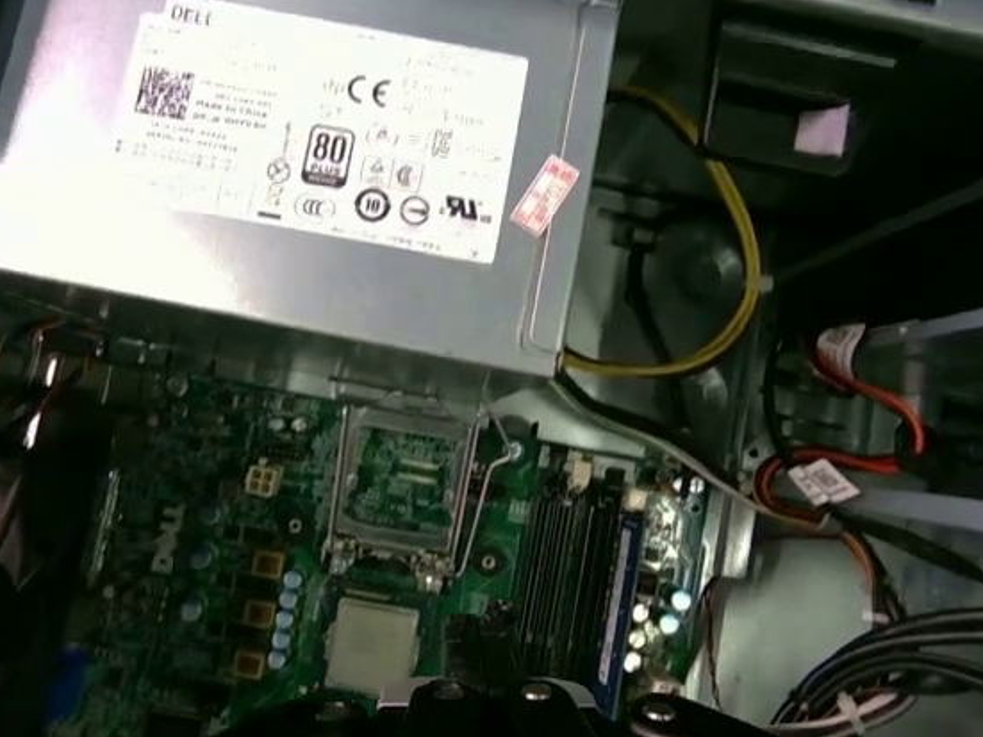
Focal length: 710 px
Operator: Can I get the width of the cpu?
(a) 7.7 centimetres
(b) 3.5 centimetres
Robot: b
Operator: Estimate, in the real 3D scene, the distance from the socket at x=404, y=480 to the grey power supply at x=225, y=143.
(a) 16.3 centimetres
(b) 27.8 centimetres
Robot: a
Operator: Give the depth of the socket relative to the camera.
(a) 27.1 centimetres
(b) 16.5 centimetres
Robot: a
